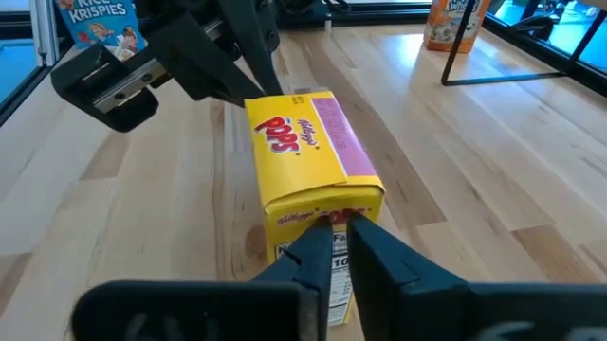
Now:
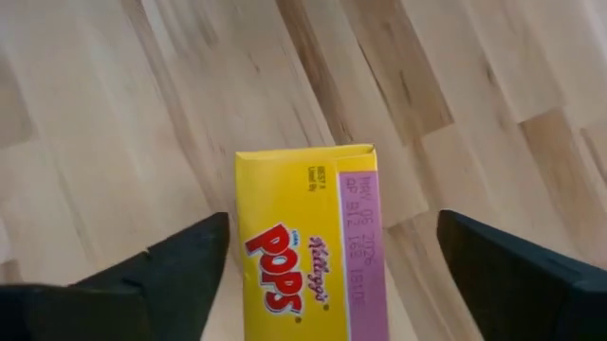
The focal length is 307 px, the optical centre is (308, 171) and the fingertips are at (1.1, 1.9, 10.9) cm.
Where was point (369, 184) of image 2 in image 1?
[331, 102]
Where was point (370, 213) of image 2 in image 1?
[335, 112]
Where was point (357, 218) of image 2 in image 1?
[327, 112]
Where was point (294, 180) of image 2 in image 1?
[286, 101]
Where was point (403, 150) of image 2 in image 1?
[400, 232]
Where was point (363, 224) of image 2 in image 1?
[332, 115]
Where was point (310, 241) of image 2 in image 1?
[299, 121]
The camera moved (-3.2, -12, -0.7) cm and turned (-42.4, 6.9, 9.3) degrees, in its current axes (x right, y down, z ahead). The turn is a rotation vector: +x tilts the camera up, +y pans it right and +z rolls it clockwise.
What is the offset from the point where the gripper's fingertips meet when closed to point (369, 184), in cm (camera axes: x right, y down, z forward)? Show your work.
Same point in image 1: (331, 102)
Lens distortion: small
With the camera's turn undone = (331, 102) rotated by (42.4, -6.9, -9.3) degrees = (247, -270)
Disparity in y = -270 - 184 = -454 px
Pixels from centre = -270 - 171 = -441 px
Depth = (focal length · move down - pixels from centre · move ahead) / disparity = (307 · (-12) - (-441) · (-0.7)) / (-454) = (-3684 - 308.7) / (-454) = -3992.7 / (-454) = 8.8 cm
Right of the camera = (x - centre x) · depth / focal length = (369 - 308) · 8.8 / 307 = 1.7 cm
Down from the camera = (y - centre y) · depth / focal length = (184 - 171) · 8.8 / 307 = 0.4 cm
From the fingertips = (right, down, depth) - fingertips = (1.7, 0.4, 8.8) - (1.1, 1.9, 10.9) = (0.6, -1.5, -2.1) cm
Is that point where the fingertips would close? no
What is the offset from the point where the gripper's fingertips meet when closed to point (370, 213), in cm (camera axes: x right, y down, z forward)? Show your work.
Same point in image 1: (335, 112)
Lens distortion: small
With the camera's turn undone = (335, 112) rotated by (42.4, -6.9, -9.3) degrees = (257, -242)
Disparity in y = -242 - 213 = -455 px
Pixels from centre = -242 - 171 = -413 px
Depth = (focal length · move down - pixels from centre · move ahead) / disparity = (307 · (-12) - (-413) · (-0.7)) / (-455) = (-3684 - 289.1) / (-455) = -3973.1 / (-455) = 8.7 cm
Right of the camera = (x - centre x) · depth / focal length = (370 - 308) · 8.7 / 307 = 1.8 cm
Down from the camera = (y - centre y) · depth / focal length = (213 - 171) · 8.7 / 307 = 1.2 cm
From the fingertips = (right, down, depth) - fingertips = (1.8, 1.2, 8.7) - (1.1, 1.9, 10.9) = (0.7, -0.7, -2.2) cm
Is that point where the fingertips would close? maybe
